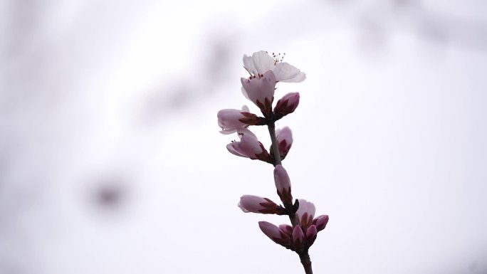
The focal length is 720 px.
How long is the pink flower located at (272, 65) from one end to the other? approximately 2.7 centimeters
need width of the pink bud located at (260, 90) approximately 1.3 centimeters
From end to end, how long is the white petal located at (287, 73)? approximately 1.3 centimeters
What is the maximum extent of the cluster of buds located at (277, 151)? approximately 9.0 centimeters
